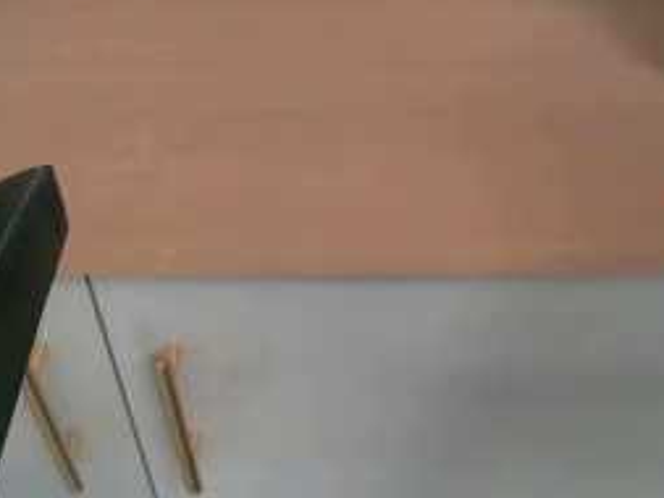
depth of the spot at pixel (628, 100)
Options: 1.123m | 0.530m | 2.377m | 0.250m
0.530m
depth of the spot at pixel (245, 418)
Options: 0.557m | 0.899m | 0.344m | 0.213m
0.557m
depth of the spot at pixel (631, 415)
Options: 1.011m | 0.564m
0.564m
depth of the spot at pixel (103, 310)
Options: 0.241m | 0.460m
0.460m
